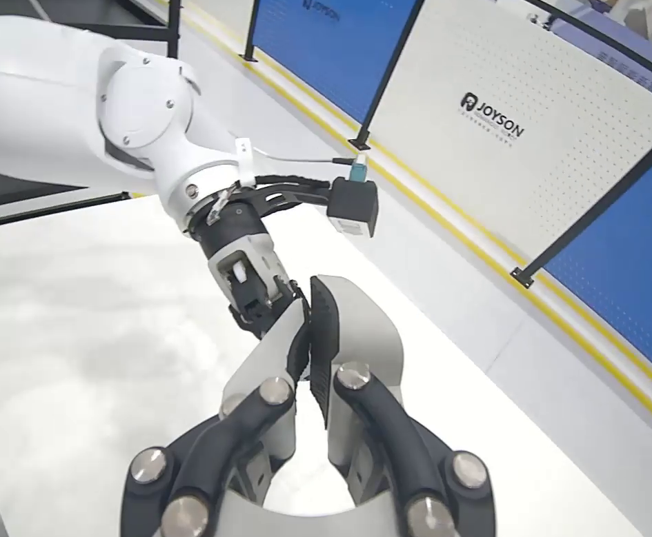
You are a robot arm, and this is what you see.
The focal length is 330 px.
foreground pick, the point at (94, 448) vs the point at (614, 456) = The point at (94, 448).
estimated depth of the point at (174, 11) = 67 cm.
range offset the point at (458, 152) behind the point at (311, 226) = 114 cm.
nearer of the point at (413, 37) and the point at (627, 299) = The point at (627, 299).
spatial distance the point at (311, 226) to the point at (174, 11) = 54 cm.
